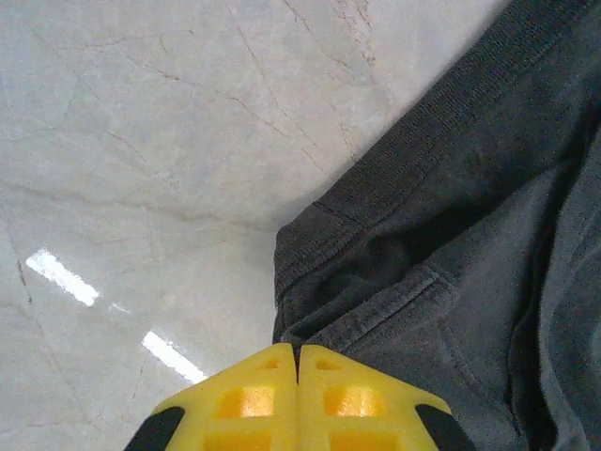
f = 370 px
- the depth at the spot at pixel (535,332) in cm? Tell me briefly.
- It's roughly 19.5 centimetres from the lens.
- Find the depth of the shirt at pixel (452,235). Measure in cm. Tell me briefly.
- 16.8 centimetres.
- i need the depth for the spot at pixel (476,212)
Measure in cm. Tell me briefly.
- Roughly 17.1 centimetres from the viewpoint.
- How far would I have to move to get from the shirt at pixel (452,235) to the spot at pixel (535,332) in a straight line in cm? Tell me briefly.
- Roughly 8.2 centimetres.
